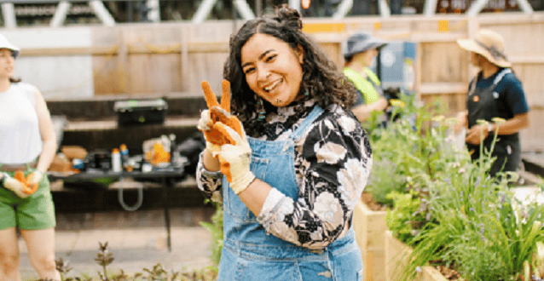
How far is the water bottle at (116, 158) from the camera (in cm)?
476.2
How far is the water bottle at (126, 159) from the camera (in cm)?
487.1
